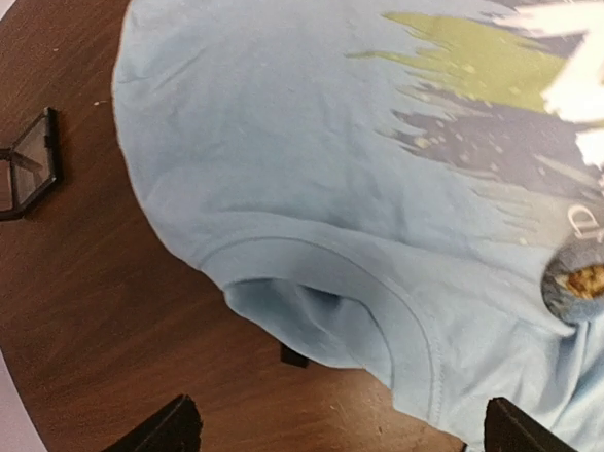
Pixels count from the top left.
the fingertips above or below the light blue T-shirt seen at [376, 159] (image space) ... below
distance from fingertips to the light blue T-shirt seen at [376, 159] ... 11.7cm
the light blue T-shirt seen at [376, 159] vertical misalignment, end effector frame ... 5.6cm up
